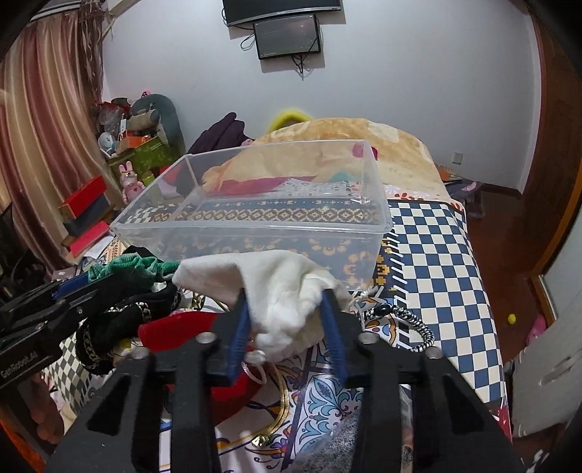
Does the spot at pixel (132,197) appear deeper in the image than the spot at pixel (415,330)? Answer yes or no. Yes
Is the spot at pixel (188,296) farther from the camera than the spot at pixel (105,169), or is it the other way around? The spot at pixel (105,169)
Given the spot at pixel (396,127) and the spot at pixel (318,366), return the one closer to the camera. The spot at pixel (318,366)
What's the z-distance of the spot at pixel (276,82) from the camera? 123.5 centimeters
